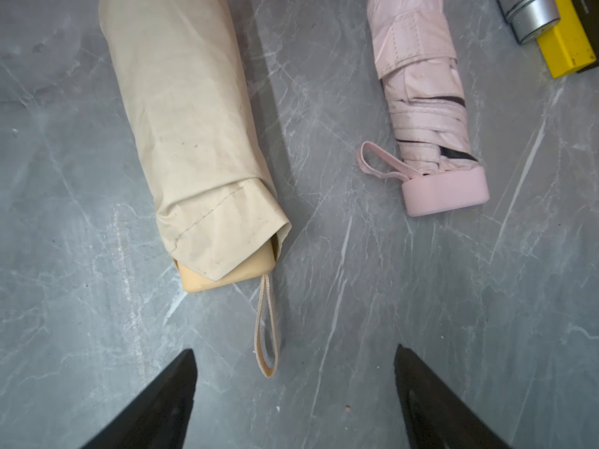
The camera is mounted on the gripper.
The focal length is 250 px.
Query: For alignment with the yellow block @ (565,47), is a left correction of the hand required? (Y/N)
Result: N
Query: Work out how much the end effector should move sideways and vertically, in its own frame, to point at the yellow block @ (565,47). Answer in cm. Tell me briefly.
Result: You'd move 22.4 cm to the right and 11.5 cm up.
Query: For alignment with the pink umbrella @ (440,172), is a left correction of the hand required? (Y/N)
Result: N
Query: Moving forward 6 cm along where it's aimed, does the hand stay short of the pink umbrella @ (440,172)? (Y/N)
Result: Y
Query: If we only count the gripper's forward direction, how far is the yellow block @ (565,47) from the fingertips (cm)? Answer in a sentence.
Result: In the gripper's forward direction, the gap from the tips to the yellow block @ (565,47) measures 19.0 cm.
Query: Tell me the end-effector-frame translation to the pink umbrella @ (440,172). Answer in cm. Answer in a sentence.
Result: Move 9.2 cm to the right, 4.1 cm up and 9.9 cm forward.
